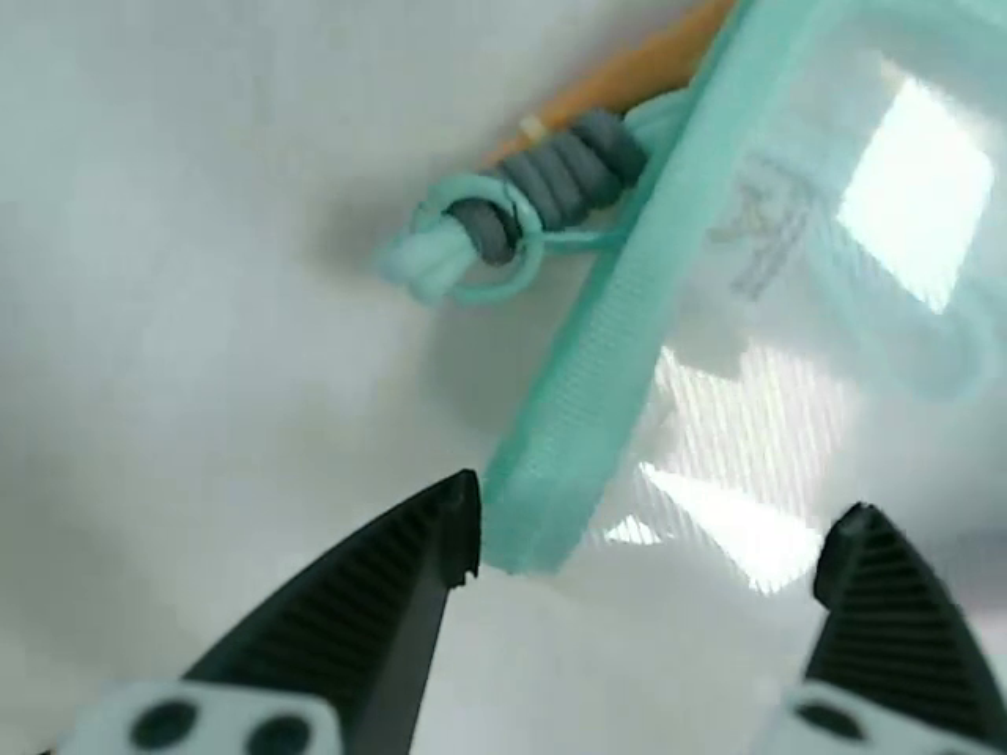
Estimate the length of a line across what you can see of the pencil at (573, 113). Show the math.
Real size ≈ 5.5 cm
Edges: (489, 164), (722, 26)
Size in pixels = √((722 − 489)² + (164 − 26)²) = 271 px
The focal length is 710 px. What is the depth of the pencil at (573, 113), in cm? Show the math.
Distance = focal length × real size / size in pixels = 710 × 5.5 / 271 = 14.4 cm
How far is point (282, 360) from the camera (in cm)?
18.7
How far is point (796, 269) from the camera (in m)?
0.165
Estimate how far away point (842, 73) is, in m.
0.150
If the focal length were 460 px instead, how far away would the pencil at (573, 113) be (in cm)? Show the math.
Distance = focal length × real size / size in pixels = 460 × 5.5 / 271 = 9.3 cm
